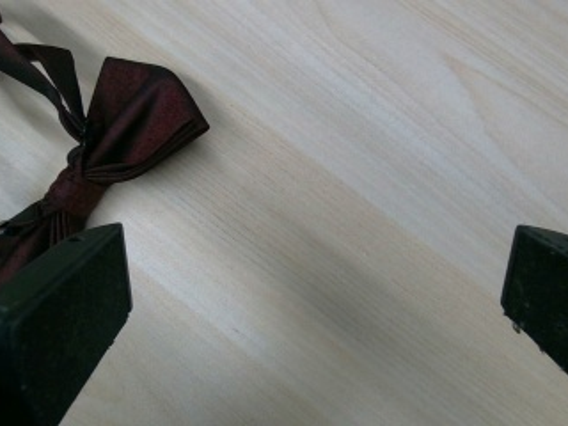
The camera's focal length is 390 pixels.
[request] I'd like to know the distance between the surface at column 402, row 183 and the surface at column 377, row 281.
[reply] 42 millimetres or so.
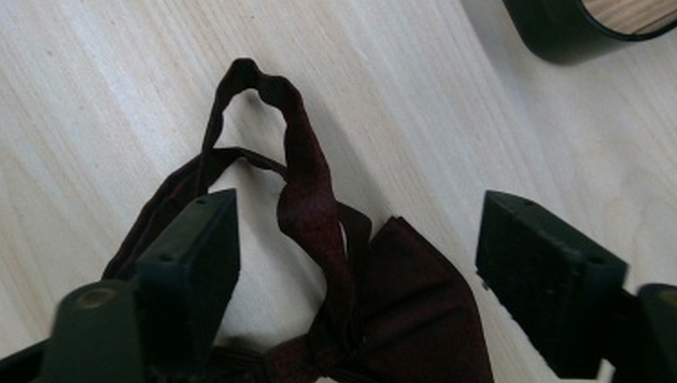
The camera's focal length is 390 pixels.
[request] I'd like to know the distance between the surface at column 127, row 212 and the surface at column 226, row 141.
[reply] 43 millimetres or so.
